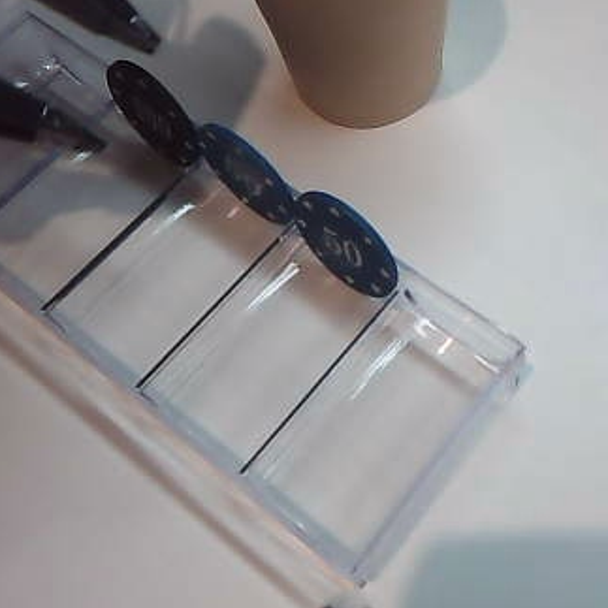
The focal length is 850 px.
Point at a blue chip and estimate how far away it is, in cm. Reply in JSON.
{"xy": [341, 238], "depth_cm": 24.3}
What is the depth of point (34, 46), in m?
0.317
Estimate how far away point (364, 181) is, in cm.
28.3
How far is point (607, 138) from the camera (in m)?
0.284
